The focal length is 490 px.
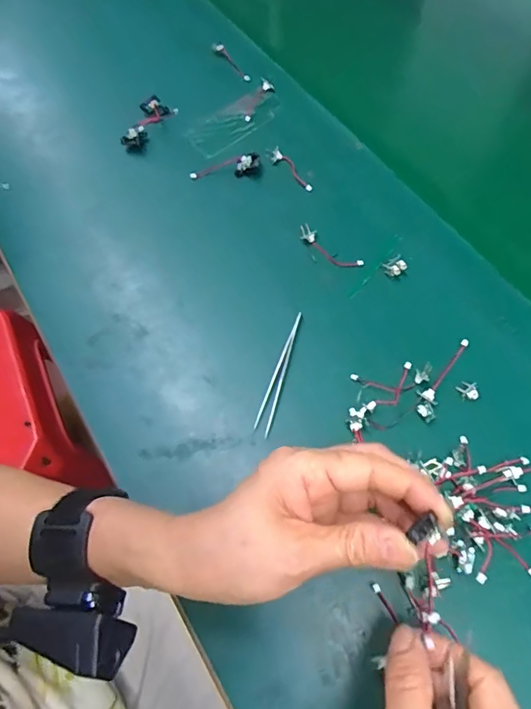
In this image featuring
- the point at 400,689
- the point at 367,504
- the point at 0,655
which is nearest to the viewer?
the point at 400,689

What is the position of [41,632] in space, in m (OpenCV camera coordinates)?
(-0.129, 0.160, 0.282)

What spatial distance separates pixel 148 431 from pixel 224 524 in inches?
5.64

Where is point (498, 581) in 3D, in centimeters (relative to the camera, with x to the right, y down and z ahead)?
(14.7, 14.3, 30.8)

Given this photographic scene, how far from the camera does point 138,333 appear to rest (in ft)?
1.324

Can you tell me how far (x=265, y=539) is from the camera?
237 mm

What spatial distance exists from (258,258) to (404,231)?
0.430 feet

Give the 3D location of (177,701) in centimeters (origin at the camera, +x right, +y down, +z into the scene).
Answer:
(-7.9, 31.1, 44.0)

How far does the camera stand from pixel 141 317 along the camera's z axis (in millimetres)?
408

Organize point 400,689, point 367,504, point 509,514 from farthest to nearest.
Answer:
point 509,514 → point 367,504 → point 400,689

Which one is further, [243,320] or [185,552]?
[243,320]

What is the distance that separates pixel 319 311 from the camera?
39.7 centimetres

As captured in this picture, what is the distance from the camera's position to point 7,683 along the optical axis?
0.338 m

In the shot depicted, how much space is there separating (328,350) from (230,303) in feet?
0.294

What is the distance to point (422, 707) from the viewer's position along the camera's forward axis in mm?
223

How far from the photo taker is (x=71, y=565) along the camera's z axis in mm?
277

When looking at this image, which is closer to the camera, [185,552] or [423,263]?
[185,552]

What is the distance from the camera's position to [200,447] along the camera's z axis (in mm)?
359

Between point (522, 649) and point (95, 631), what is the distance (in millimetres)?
248

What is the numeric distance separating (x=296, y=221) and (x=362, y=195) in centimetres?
6.8

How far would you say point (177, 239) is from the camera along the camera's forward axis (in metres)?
0.445

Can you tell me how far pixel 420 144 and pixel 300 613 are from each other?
2.107 meters

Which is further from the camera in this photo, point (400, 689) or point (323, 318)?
point (323, 318)
